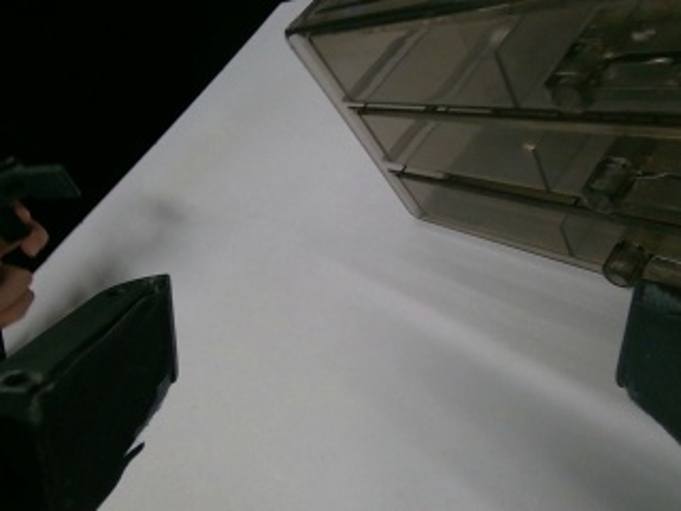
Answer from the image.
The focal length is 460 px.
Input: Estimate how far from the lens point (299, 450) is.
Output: Close to 18.9 centimetres.
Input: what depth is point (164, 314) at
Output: Somewhere near 8.3 centimetres.
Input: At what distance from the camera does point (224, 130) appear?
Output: About 46.1 centimetres.
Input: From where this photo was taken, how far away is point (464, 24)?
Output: Close to 10.8 centimetres.
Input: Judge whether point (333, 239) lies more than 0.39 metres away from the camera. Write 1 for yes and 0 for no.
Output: 0
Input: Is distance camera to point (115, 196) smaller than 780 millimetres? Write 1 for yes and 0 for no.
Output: 1
